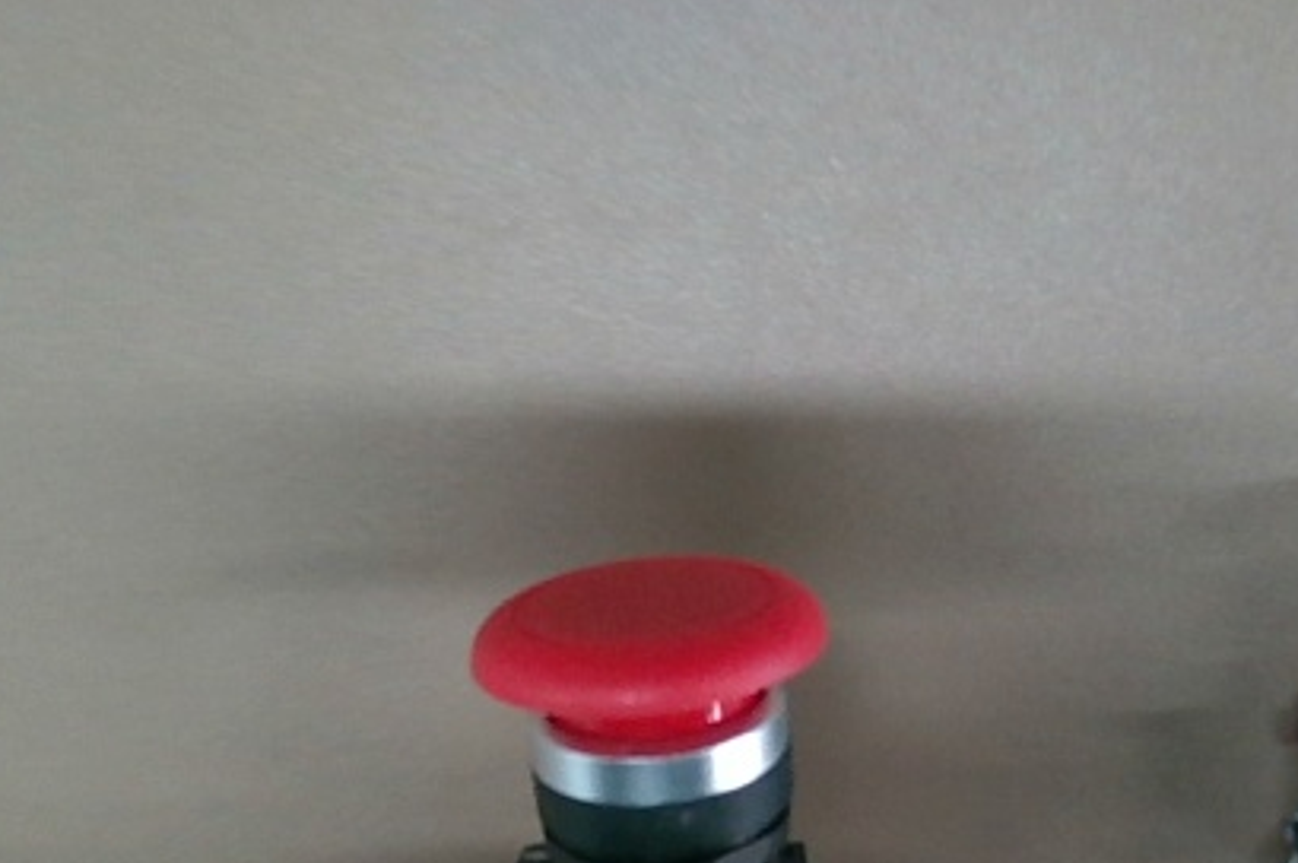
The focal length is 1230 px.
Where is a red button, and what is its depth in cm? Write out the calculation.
Pixel: (645, 658)
Endpoints: (474, 655), (817, 655)
Size in pixels = 817 - 474 = 343 px
Real size ≈ 3.7 cm
Depth = focal length * real size / size in pixels = 1230 * 3.7 / 343 = 13.3 cm
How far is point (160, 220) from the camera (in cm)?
19.0
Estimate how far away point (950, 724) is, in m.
0.20
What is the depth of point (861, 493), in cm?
19.8
